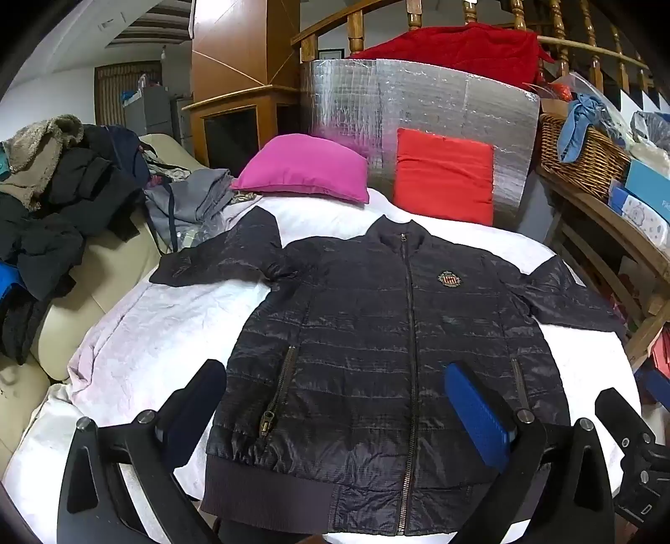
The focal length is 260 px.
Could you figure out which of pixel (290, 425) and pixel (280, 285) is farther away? pixel (280, 285)
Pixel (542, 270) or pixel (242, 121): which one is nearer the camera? pixel (542, 270)
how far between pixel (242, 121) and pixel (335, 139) 40 centimetres
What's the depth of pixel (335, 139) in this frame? 98 centimetres
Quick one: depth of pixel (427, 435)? 24 centimetres
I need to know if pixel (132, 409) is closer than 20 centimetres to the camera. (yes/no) no
